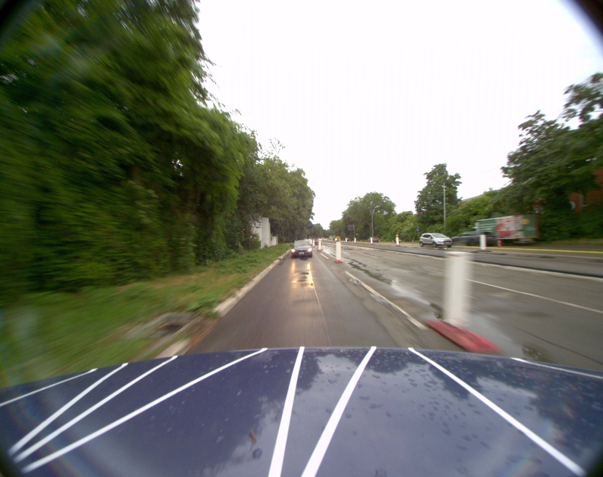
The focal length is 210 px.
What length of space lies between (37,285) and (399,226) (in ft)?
190

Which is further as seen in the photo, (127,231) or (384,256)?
(384,256)

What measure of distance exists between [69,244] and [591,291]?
13.6 meters

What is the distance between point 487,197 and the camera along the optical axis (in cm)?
3161

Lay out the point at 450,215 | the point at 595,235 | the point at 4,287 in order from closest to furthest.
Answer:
the point at 4,287
the point at 595,235
the point at 450,215

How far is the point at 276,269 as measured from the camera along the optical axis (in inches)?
459

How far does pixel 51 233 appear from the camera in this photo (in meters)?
4.91

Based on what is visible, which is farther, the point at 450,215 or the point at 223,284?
the point at 450,215

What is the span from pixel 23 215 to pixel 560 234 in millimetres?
32904

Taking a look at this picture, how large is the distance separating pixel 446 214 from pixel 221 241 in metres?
37.0

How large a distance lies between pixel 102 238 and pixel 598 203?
111ft

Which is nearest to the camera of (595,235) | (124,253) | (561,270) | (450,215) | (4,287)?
(4,287)

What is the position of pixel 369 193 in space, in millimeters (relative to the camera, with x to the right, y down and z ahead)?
(24631, -17420, 78367)

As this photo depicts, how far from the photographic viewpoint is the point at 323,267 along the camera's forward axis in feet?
40.8

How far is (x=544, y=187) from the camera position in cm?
1956

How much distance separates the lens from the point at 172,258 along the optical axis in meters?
7.69

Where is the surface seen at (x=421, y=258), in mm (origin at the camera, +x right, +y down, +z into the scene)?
(9112, 1324, 16235)

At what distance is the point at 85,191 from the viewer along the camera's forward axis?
17.5 ft

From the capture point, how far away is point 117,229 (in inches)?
226

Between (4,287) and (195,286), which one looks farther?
(195,286)

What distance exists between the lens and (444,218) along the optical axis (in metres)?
36.3

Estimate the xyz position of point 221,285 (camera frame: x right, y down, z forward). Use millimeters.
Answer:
(-2685, 1461, 6984)

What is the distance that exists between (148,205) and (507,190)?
3759cm
